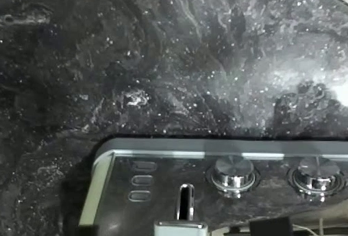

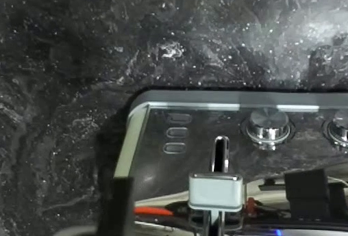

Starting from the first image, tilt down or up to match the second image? Down
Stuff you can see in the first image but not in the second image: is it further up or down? Up
